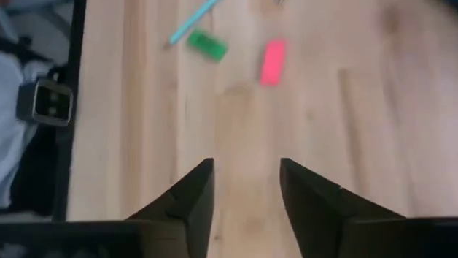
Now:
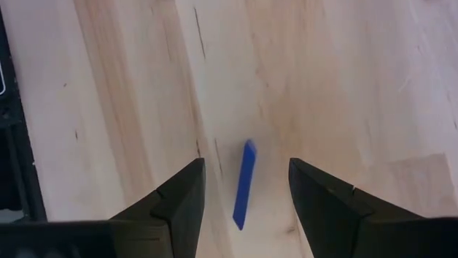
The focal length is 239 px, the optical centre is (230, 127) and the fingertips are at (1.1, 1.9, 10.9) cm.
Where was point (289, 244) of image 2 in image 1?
[215, 247]
